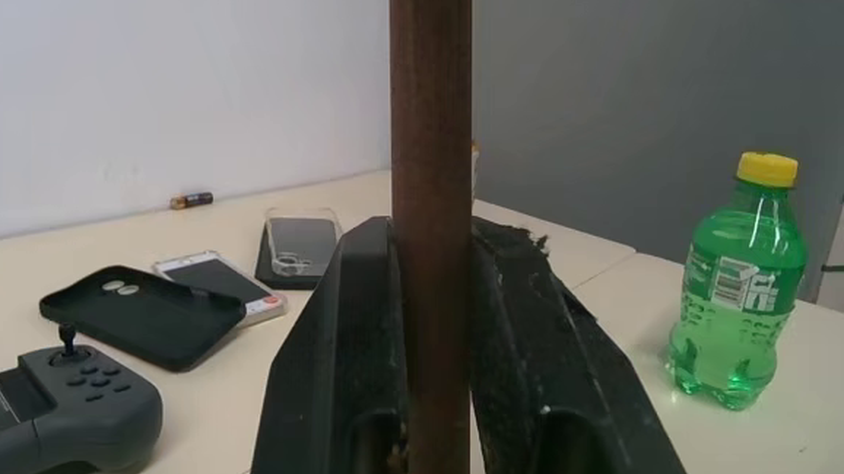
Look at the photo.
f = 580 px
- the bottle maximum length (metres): 0.158
